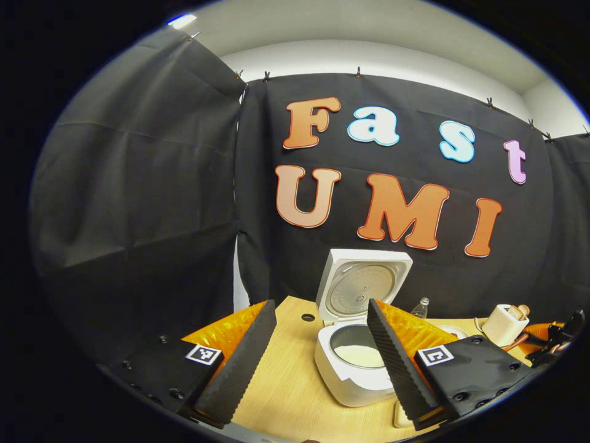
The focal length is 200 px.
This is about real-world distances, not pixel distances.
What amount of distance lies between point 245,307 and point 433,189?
1269 millimetres

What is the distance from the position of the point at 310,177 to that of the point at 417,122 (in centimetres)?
57.9

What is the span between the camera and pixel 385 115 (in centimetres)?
69.1

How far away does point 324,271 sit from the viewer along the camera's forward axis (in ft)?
1.420

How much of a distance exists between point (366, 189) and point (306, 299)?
70.4 centimetres

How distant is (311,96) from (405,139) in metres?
0.527

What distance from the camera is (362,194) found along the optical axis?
0.770m

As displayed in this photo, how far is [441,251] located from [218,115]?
1260 mm

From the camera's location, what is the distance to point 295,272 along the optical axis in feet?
3.231

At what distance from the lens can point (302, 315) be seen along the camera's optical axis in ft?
2.433

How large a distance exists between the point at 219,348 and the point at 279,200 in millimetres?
879

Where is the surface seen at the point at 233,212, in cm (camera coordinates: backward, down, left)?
(-101.8, -5.4, 33.3)

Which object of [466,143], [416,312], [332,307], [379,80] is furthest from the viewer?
[379,80]

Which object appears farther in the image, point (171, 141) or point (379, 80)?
point (379, 80)

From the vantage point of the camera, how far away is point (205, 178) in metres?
0.791

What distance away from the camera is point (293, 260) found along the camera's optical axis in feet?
3.203

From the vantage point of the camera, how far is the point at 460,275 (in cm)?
62.6

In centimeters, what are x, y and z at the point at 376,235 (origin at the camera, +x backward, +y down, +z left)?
(-76.5, 6.6, -33.8)

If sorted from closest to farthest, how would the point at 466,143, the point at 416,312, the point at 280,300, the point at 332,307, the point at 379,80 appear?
the point at 332,307
the point at 416,312
the point at 466,143
the point at 379,80
the point at 280,300

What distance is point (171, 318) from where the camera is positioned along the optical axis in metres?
0.601

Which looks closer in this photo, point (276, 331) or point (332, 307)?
point (332, 307)

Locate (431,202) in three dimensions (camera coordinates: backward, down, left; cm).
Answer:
(-65.8, -9.4, -55.4)

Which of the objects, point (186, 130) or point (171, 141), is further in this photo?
point (186, 130)
